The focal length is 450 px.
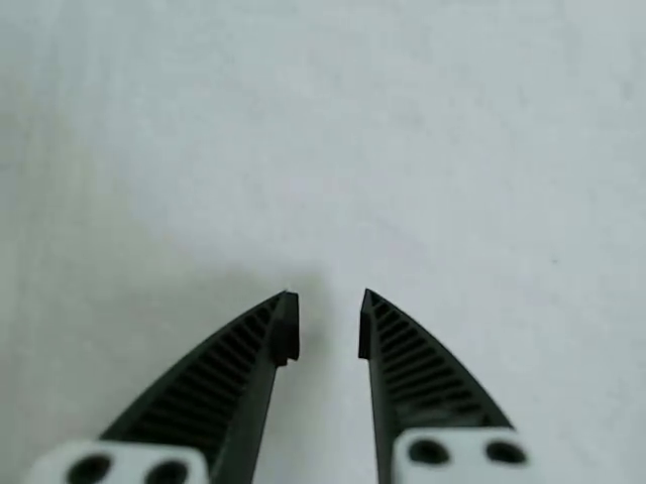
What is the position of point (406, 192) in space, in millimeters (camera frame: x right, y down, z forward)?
(28, -17, 152)

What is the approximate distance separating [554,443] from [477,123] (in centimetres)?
10.4

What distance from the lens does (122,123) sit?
0.511ft

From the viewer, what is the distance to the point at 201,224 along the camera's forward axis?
0.150 metres

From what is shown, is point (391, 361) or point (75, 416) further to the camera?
point (75, 416)

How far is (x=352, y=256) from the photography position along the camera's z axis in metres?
0.148

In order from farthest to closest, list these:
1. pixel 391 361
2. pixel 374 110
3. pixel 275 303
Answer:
pixel 374 110, pixel 275 303, pixel 391 361

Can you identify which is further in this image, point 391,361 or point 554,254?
point 554,254

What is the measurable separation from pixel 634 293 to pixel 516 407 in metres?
0.053

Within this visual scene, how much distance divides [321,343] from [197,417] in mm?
62

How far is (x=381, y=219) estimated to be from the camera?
0.150 meters

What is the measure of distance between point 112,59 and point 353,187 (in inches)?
3.75

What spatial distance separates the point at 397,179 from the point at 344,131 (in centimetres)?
2.4

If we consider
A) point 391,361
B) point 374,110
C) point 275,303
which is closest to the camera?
point 391,361

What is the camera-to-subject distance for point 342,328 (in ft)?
0.474

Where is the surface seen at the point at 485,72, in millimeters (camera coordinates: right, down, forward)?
(56, -59, 158)

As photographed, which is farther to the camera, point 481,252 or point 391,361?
point 481,252

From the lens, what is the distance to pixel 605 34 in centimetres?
16.0

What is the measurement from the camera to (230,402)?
0.090 meters

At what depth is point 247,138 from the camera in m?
0.155

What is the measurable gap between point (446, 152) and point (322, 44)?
5.7 cm

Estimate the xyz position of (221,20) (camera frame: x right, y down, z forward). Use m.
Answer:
(-0.036, -0.078, 0.161)

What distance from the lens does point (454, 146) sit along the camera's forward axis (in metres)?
0.154
